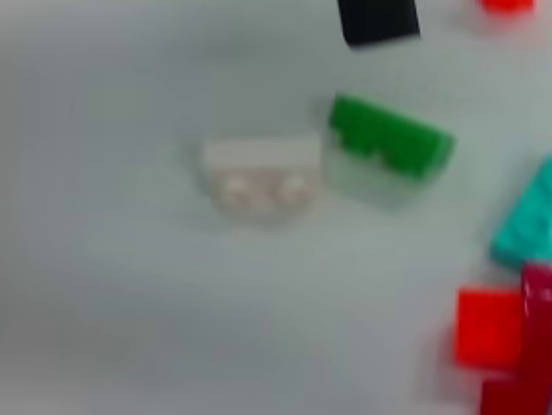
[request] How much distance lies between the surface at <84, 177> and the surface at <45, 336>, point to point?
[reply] 0.048 meters
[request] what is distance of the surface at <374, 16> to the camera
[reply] 0.237 meters
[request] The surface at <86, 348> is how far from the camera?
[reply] 0.296 meters
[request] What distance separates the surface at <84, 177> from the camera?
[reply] 0.324 meters
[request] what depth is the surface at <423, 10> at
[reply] 0.340 meters
